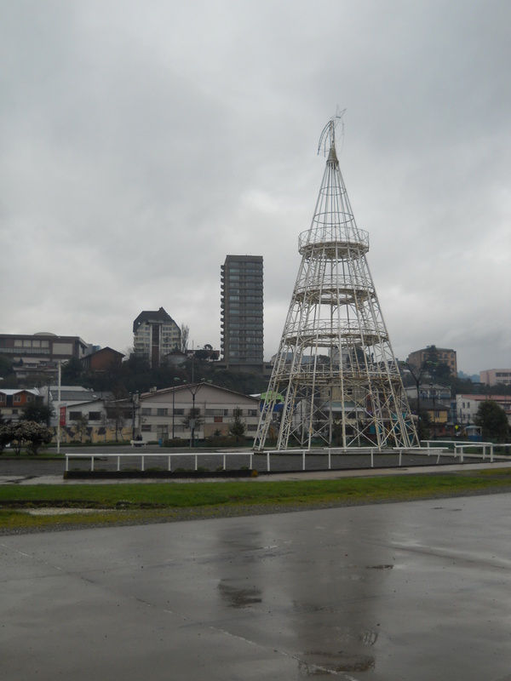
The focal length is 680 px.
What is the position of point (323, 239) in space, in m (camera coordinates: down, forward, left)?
(-6.84, 46.19, -4.59)

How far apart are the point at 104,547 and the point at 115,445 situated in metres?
56.7

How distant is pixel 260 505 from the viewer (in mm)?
16672

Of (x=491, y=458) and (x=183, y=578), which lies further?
(x=491, y=458)

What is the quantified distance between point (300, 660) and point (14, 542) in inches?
280

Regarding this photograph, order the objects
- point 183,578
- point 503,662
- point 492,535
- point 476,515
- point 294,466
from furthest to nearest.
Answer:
point 294,466, point 476,515, point 492,535, point 183,578, point 503,662

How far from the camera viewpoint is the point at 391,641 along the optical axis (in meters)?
6.08

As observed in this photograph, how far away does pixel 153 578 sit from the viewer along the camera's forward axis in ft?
27.9

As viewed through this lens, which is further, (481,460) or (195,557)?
(481,460)

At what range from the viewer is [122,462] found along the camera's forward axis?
3416 cm

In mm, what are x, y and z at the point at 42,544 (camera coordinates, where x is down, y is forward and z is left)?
(3277, 10953, 3427)

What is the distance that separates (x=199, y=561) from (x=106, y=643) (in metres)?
3.61

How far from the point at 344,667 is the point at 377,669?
26 cm

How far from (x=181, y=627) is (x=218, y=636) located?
17.7 inches

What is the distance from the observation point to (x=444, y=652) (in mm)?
5785

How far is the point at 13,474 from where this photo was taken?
2645 centimetres

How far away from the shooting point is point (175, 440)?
6669cm

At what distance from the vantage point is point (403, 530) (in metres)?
12.3

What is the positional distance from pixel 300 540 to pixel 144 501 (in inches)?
250

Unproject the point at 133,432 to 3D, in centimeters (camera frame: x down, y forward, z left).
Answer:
(1050, 7744, 1388)

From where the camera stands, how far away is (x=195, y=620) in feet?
21.9

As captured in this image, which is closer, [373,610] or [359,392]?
[373,610]

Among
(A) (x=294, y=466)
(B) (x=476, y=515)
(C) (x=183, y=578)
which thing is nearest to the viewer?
(C) (x=183, y=578)
